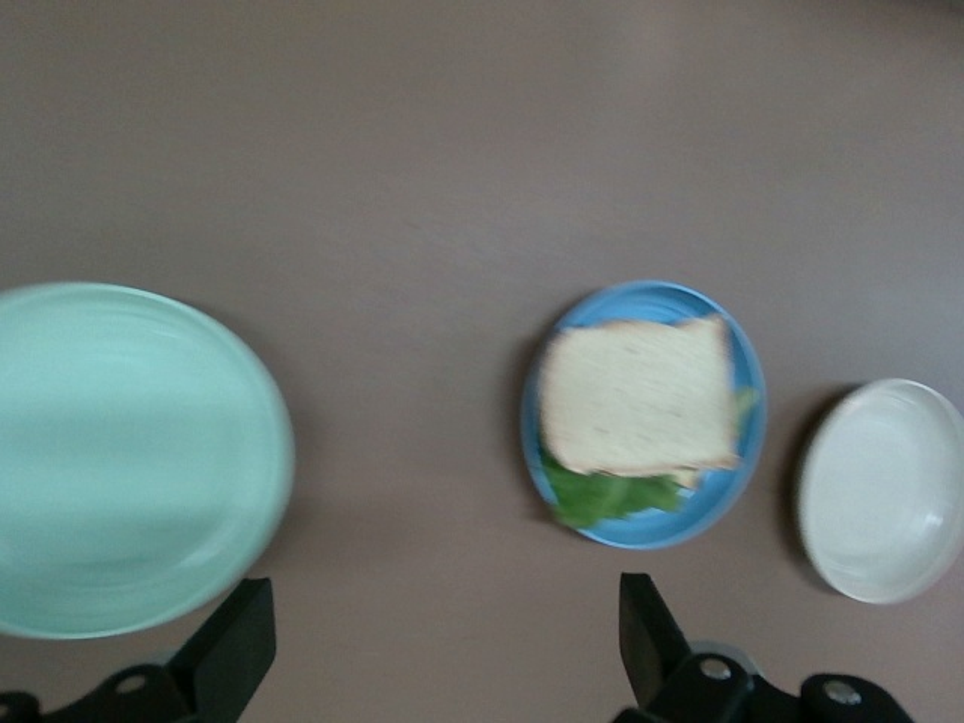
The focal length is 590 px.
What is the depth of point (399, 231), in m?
0.394
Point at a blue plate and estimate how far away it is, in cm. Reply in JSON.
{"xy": [148, 451], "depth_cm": 34.9}
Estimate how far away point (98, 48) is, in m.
0.335
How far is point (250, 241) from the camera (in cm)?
36.5
